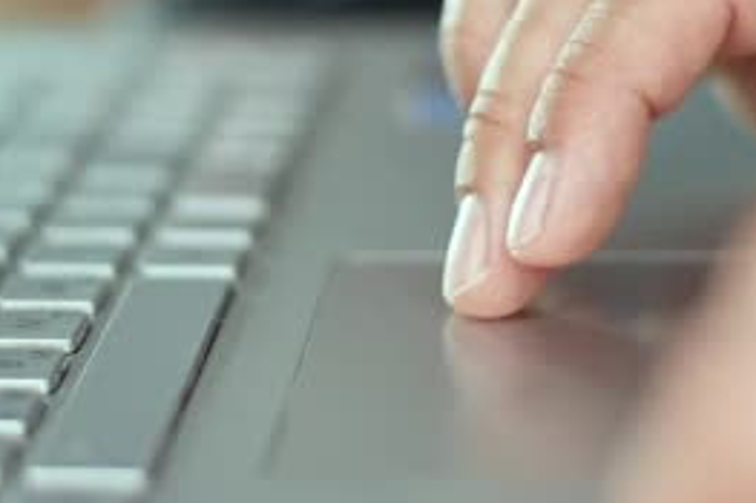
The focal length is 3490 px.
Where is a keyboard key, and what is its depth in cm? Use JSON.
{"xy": [130, 389], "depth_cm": 53.5}
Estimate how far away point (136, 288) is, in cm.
58.7
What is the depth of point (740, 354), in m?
0.410
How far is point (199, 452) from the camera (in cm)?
51.2
